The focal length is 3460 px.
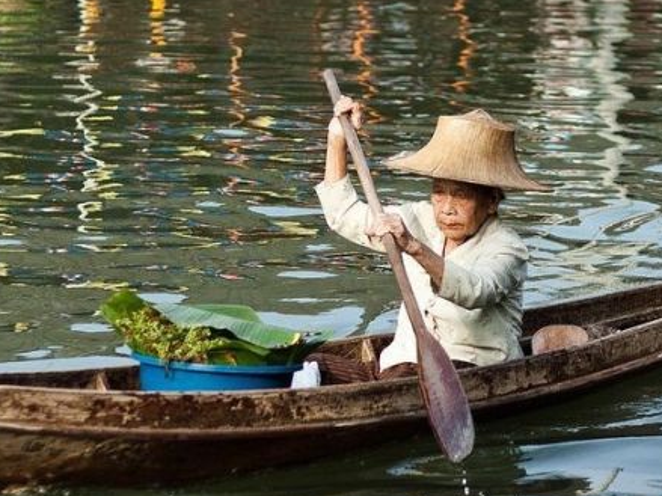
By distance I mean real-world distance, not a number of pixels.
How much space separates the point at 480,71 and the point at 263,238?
15376 mm

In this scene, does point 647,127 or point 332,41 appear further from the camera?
point 332,41

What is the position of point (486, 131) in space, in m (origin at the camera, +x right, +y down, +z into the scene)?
(0.58, -0.43, 12.84)

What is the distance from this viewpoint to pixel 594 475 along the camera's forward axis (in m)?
12.5

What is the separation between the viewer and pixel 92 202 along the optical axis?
21541 millimetres

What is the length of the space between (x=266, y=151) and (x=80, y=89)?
5997 millimetres

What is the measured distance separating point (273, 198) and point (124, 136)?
454cm

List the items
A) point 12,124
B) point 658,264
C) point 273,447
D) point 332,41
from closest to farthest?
point 273,447 < point 658,264 < point 12,124 < point 332,41

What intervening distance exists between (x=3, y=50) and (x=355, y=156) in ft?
78.1

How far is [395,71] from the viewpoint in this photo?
34.5 m

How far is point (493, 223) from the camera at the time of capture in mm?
12960

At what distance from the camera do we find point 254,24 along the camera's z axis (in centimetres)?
4112

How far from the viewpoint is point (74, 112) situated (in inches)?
1127

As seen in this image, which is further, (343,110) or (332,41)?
(332,41)

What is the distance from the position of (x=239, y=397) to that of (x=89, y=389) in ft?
1.84

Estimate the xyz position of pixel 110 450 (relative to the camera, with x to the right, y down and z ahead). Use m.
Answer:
(-0.70, 0.64, 10.97)

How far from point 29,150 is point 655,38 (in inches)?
659

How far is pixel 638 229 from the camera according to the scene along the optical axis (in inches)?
829

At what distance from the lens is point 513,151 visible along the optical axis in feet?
42.9

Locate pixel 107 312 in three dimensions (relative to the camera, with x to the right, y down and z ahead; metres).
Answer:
(-0.78, 0.23, 12.06)

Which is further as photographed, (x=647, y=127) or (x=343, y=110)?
(x=647, y=127)

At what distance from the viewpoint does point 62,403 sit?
1077cm

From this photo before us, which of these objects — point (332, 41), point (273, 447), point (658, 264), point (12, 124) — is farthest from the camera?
point (332, 41)
